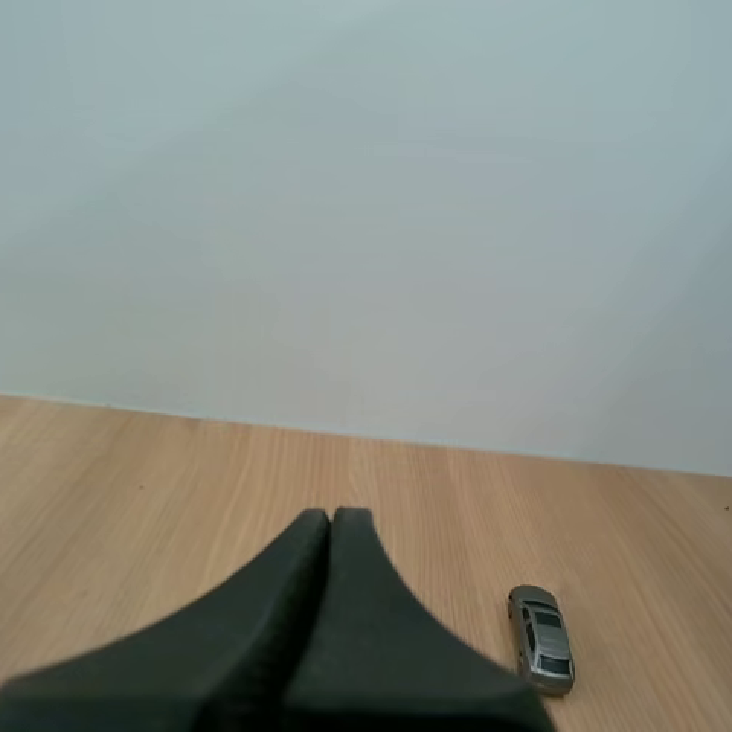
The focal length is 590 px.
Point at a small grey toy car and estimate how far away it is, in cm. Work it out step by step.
Position in the image: (542, 638)
Edge pixels: (532, 587), (552, 696)
Size in pixels = sqrt((552 - 532)^2 + (696 - 587)^2) = 111 px
Actual size ≈ 6.1 cm
Depth = focal length * actual size / size in pixels = 590 * 6.1 / 111 = 32.4 cm
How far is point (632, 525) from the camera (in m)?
0.45
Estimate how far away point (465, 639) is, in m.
0.32
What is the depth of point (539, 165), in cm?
42.7
